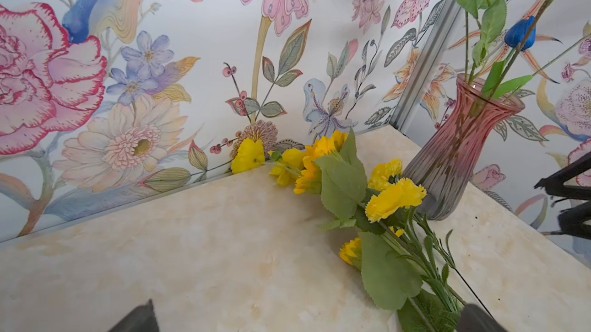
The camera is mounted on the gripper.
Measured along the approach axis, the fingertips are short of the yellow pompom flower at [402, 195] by 21.6 centimetres.
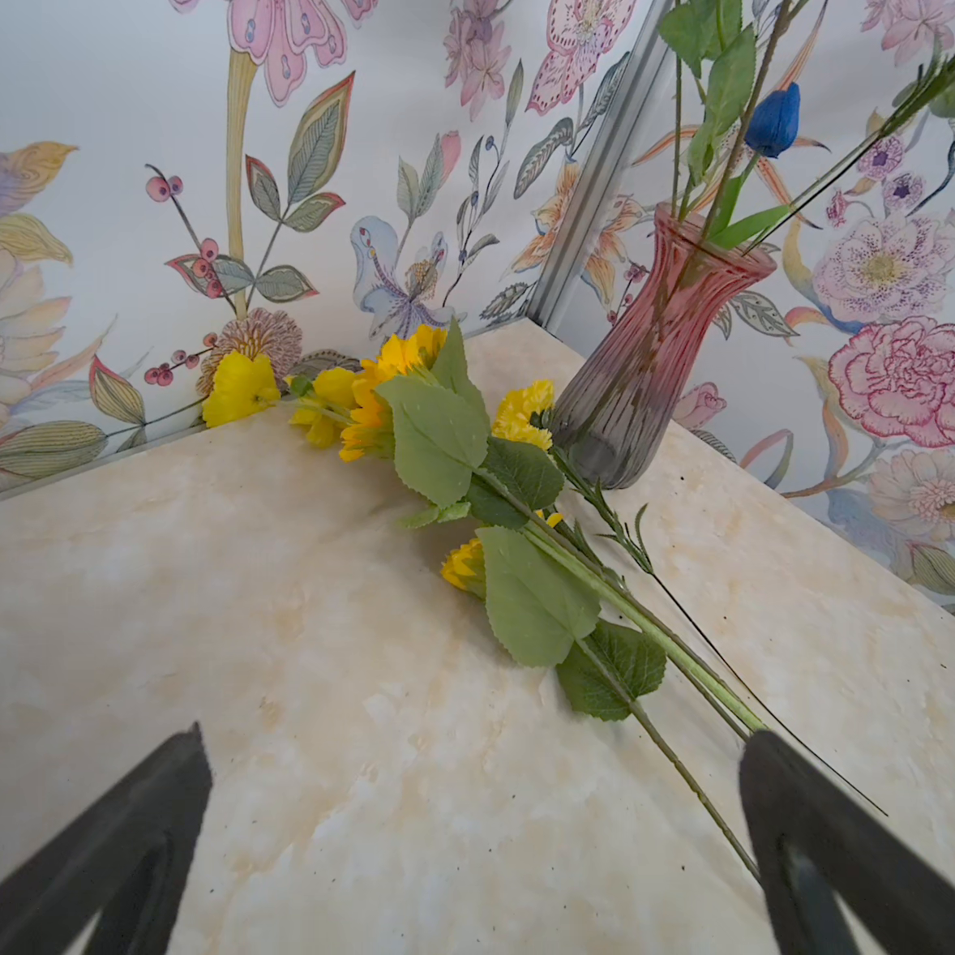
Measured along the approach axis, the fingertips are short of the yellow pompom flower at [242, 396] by 32.4 centimetres.
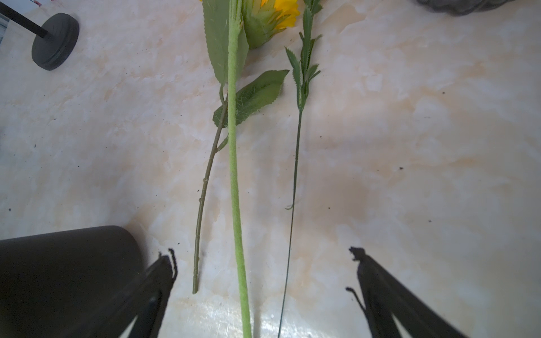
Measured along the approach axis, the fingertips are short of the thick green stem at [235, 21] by 13.7 centimetres.
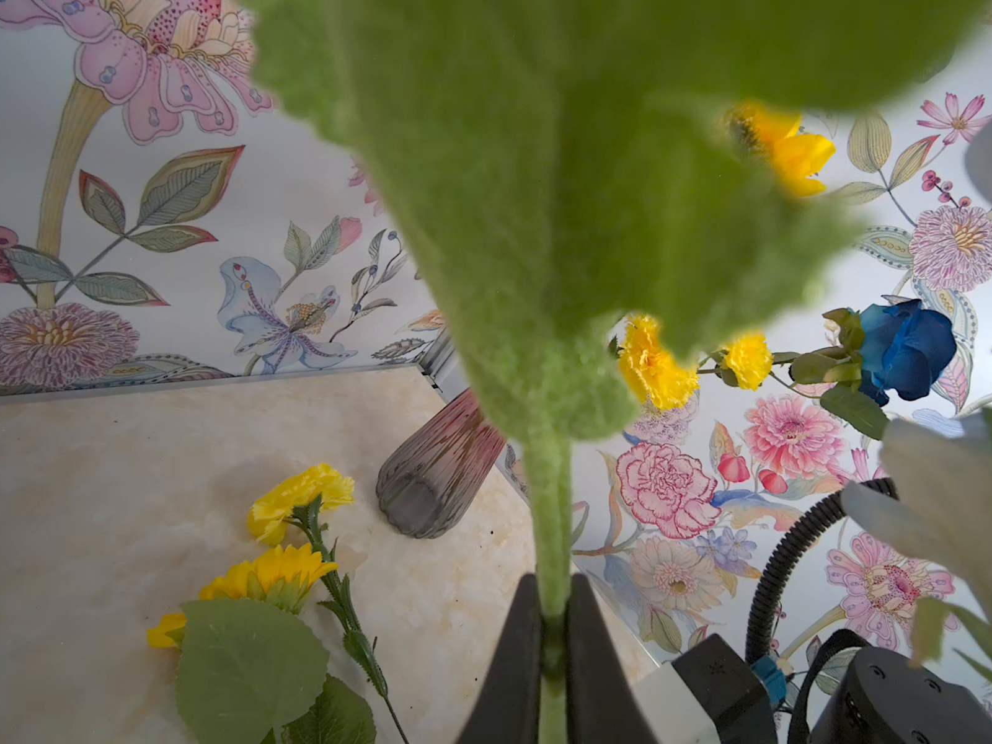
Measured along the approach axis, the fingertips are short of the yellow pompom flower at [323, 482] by 21.4 centimetres.
